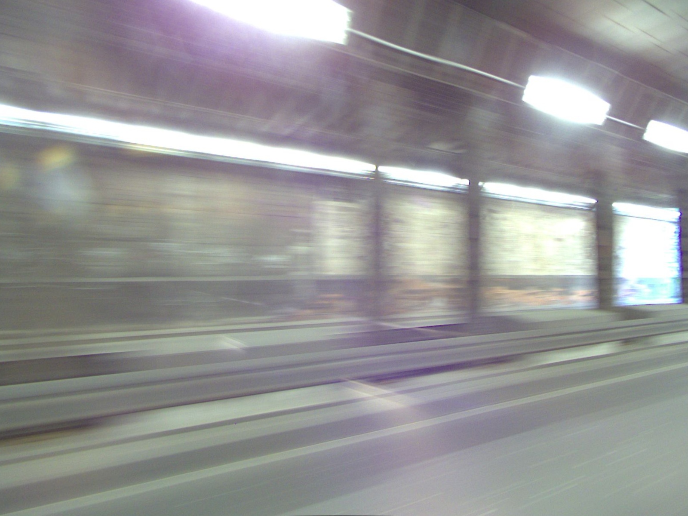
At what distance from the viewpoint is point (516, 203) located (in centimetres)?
1614

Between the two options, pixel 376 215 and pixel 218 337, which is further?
pixel 218 337

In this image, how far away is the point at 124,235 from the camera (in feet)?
30.4

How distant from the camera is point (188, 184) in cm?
992

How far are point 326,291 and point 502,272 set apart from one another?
7.48m

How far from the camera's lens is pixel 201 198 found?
10.1 meters

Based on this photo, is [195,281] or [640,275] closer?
[195,281]

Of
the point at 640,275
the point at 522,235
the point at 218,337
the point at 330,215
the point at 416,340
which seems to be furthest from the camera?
the point at 640,275

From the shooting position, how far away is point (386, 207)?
5166mm

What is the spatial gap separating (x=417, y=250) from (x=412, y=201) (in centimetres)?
152

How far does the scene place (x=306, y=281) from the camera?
1139 cm

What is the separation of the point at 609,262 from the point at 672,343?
1872mm

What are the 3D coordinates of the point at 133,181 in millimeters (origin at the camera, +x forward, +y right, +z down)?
(9341, -4638, -1630)

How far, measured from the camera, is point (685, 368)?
21.8 feet

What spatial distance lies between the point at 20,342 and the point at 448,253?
1163 centimetres

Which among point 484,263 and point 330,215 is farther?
point 330,215

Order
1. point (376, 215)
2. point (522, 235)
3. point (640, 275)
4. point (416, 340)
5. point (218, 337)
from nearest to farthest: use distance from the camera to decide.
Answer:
point (376, 215), point (416, 340), point (218, 337), point (522, 235), point (640, 275)

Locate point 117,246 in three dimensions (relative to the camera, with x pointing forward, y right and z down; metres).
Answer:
(9.18, -4.91, -0.24)

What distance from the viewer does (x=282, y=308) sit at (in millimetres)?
11028

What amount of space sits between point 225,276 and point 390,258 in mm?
6170

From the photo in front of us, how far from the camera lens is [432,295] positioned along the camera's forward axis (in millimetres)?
13680

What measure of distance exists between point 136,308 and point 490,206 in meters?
7.62

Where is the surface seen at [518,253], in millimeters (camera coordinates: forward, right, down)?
(16153, 6652, -151)
